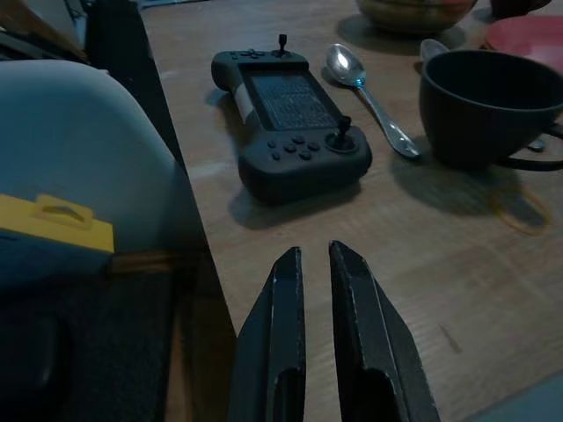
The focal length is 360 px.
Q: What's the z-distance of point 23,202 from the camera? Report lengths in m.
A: 0.258
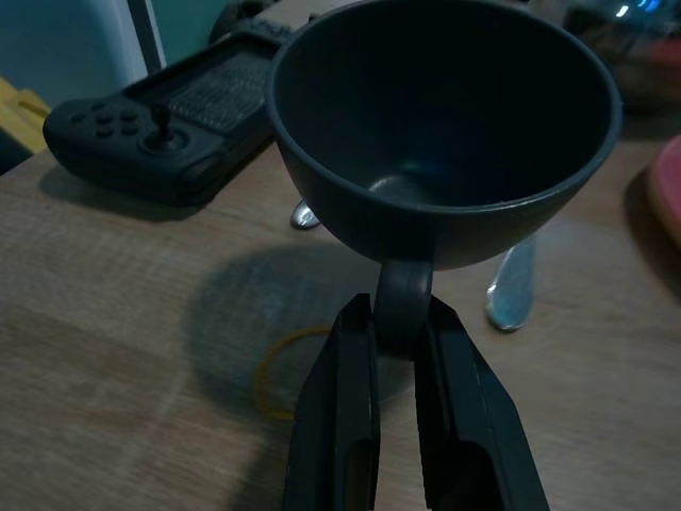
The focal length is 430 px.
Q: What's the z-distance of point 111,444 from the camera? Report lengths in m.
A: 0.143
